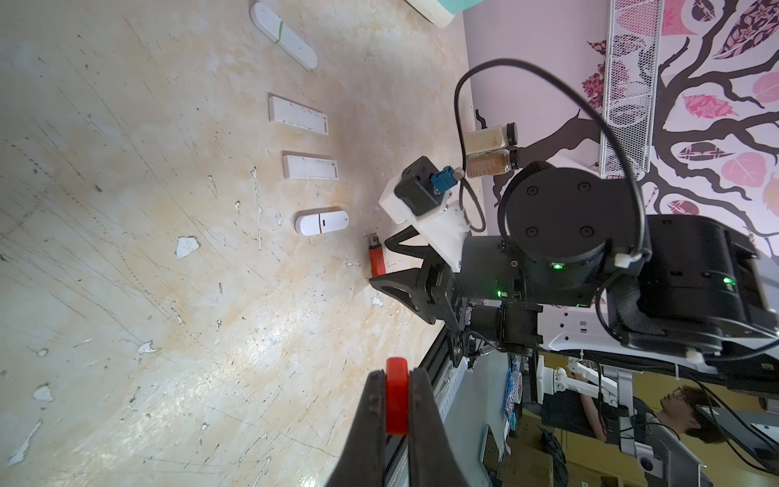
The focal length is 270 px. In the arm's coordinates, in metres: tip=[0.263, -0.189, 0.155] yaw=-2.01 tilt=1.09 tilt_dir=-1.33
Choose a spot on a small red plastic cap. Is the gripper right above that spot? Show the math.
Small red plastic cap: at (396, 371)
Going straight down, the gripper lands at: (207, 334)
Offset right in the picture ≈ -0.005 m (measured parallel to the ground, though from here the point appears right of the landing spot)
Offset up in the picture ≈ 0.008 m (measured parallel to the ground, though from here the point appears below the landing spot)
Picture right, in the arm's axes = (cos(yaw), sin(yaw)) = (cos(-2.01), sin(-2.01)) = (-0.425, -0.905)
Picture up, in the arm's axes = (-sin(yaw), cos(yaw)) = (0.905, -0.425)
Move = offset right · picture right + offset up · picture up = -0.005 · (-0.425, -0.905) + 0.008 · (0.905, -0.425) = (0.009, 0.001) m
Target = tip + move = (0.263, -0.189) + (0.009, 0.001) = (0.272, -0.188) m
Length of the move = √(0.009² + 0.001²) = 0.009 m
Lined up (within 0.02 m)? 0.009 < 0.02, so yes
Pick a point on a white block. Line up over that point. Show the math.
White block: at (288, 112)
Going straight down, the gripper lands at: (207, 334)
Offset right in the picture ≈ 0.042 m
Offset up in the picture ≈ 0.158 m
Picture right, in the arm's axes = (cos(yaw), sin(yaw)) = (cos(-2.01), sin(-2.01)) = (-0.425, -0.905)
Picture up, in the arm's axes = (-sin(yaw), cos(yaw)) = (0.905, -0.425)
Move = offset right · picture right + offset up · picture up = 0.042 · (-0.425, -0.905) + 0.158 · (0.905, -0.425) = (0.125, -0.105) m
Target = tip + move = (0.263, -0.189) + (0.125, -0.105) = (0.388, -0.294) m
Length of the move = √(0.125² + (-0.105)²) = 0.163 m
Already lined up (within 0.02 m)? 0.163 ≥ 0.02, so no
